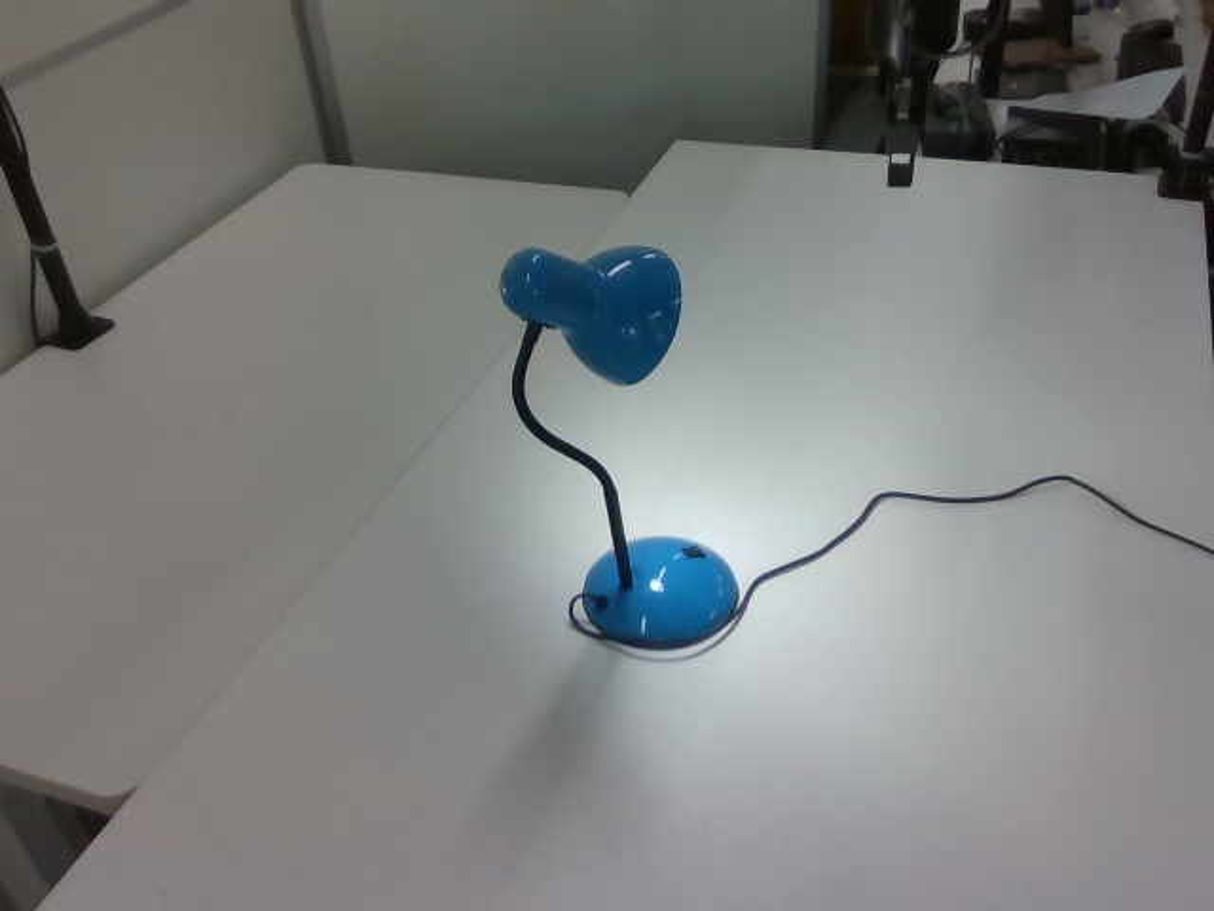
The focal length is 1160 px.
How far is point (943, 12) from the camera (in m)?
0.94
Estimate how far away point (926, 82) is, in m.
0.98
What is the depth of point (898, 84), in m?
0.97
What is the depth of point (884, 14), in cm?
94.5
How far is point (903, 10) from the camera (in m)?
0.94
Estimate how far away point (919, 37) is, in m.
0.94
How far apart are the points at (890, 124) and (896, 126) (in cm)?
0.6
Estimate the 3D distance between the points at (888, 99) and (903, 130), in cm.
4.2
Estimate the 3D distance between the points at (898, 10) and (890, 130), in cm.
9.5
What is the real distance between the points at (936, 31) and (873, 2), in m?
0.06
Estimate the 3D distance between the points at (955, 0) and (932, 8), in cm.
2.5
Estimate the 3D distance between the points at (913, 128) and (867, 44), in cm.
8.2
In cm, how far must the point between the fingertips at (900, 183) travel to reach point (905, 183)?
1.6
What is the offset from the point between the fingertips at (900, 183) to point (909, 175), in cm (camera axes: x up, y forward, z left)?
0.3, -1.5, -0.5
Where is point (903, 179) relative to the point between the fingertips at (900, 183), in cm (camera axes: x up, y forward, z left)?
-0.1, -1.8, 0.1
